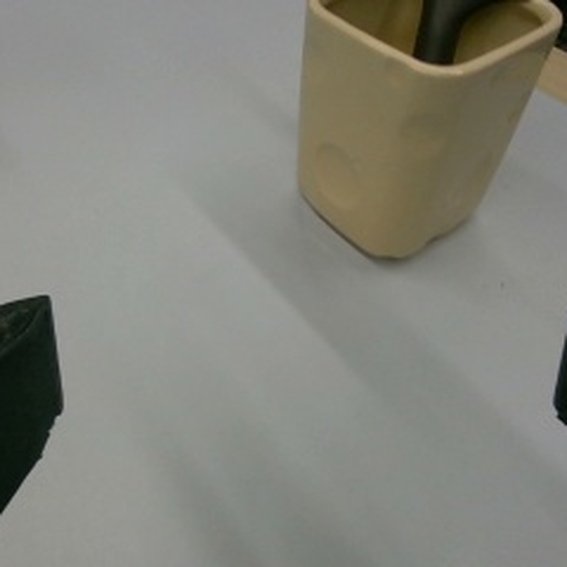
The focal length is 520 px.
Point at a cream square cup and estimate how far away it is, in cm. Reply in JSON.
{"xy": [409, 124], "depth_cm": 19.4}
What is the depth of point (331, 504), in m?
0.20
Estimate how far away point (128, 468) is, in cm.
20.5
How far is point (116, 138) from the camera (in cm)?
33.0
